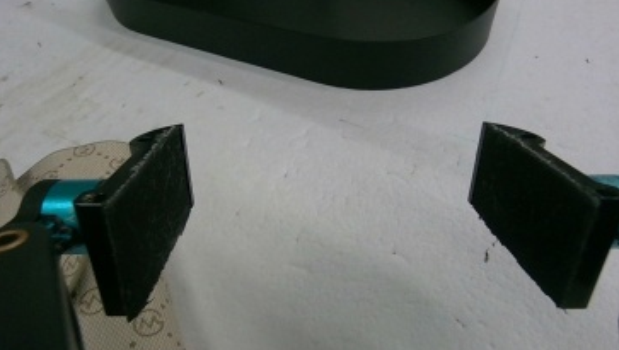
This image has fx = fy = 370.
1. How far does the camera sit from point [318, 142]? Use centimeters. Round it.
It's about 18cm away.
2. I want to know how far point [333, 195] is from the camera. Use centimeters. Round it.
It's roughly 16cm from the lens.
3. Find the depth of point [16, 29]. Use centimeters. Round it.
The camera is 28cm from point [16, 29].
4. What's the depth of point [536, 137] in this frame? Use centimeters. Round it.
I'd estimate 9cm.
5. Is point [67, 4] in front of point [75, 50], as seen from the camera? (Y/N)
N.
